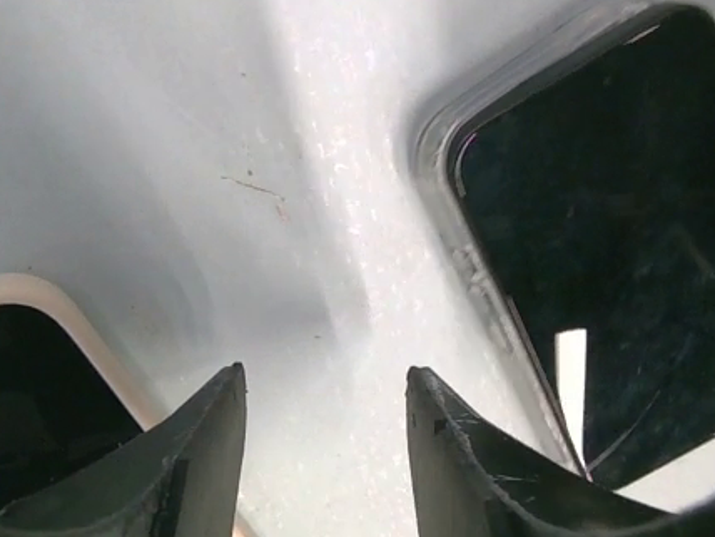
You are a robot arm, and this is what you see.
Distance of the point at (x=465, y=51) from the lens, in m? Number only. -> 0.158
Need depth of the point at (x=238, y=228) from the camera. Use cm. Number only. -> 14.7
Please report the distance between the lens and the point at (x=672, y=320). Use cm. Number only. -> 19.4
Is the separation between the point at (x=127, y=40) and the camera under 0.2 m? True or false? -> true
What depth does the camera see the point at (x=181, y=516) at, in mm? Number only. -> 85
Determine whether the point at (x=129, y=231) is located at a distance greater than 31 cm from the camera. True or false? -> false
